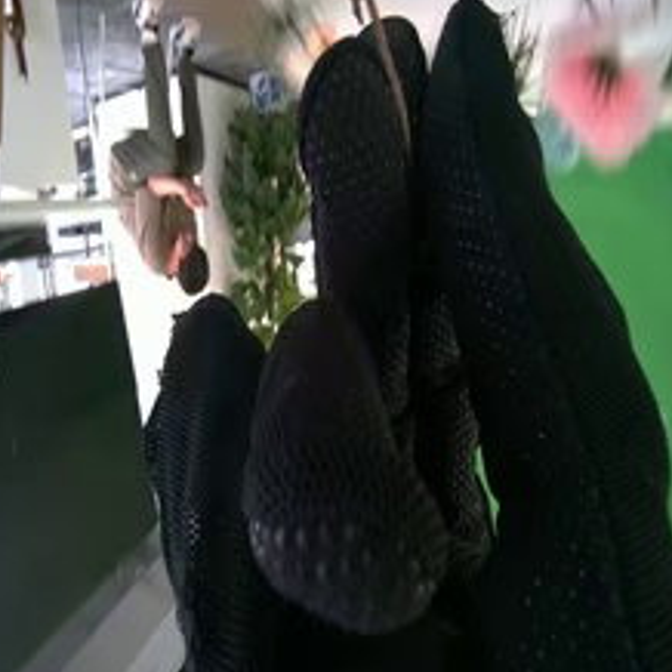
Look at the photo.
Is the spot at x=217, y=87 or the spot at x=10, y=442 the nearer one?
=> the spot at x=10, y=442
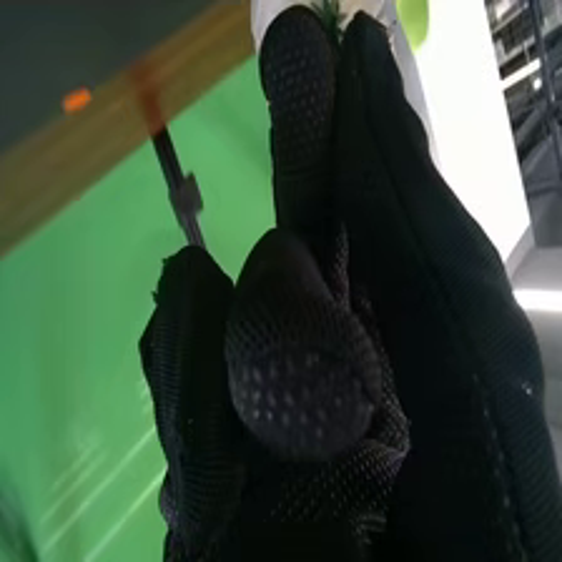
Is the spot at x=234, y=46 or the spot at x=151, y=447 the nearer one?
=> the spot at x=234, y=46
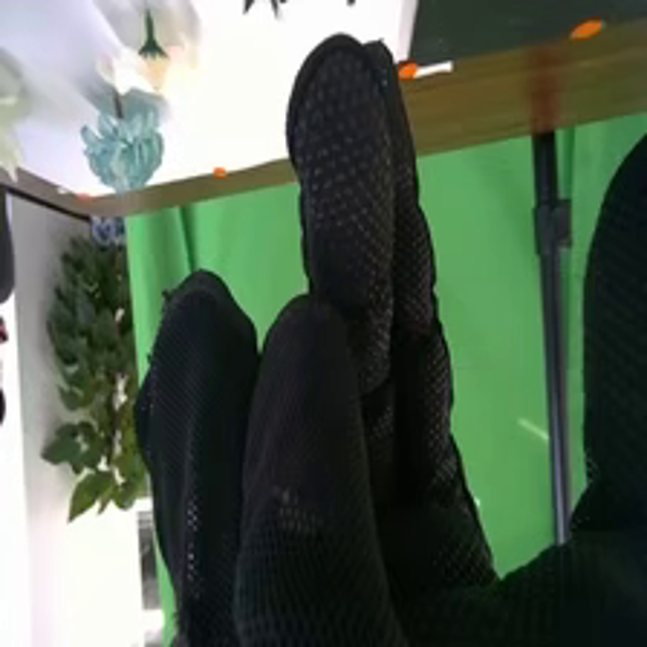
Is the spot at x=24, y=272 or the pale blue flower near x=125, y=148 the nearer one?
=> the pale blue flower near x=125, y=148
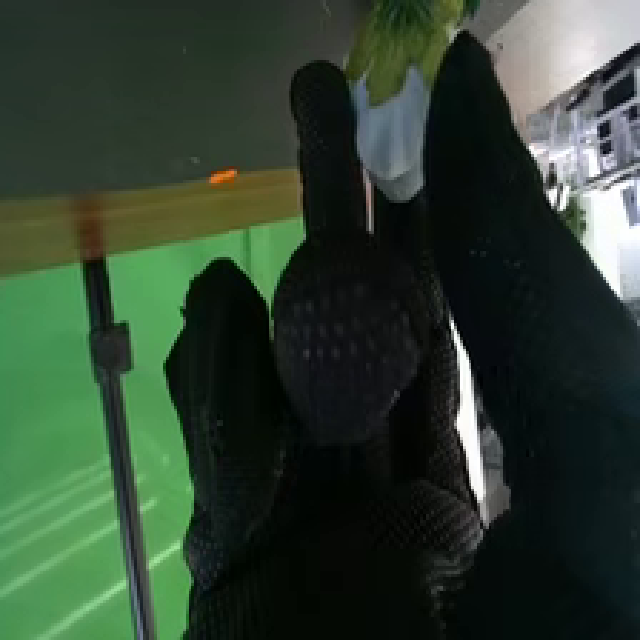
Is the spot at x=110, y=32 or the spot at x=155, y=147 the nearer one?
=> the spot at x=110, y=32
